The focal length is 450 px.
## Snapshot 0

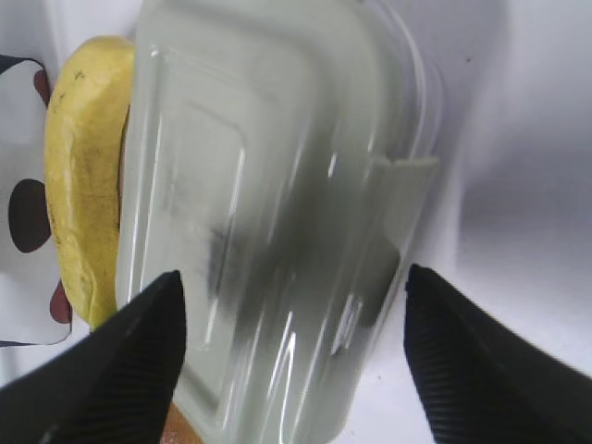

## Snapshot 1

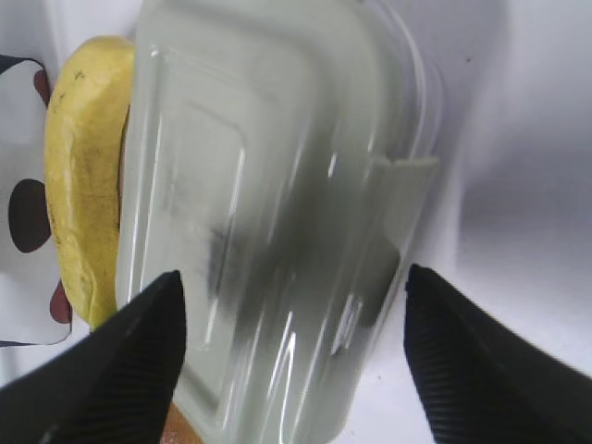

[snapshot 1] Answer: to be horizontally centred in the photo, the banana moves right.
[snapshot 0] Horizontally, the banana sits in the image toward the left.
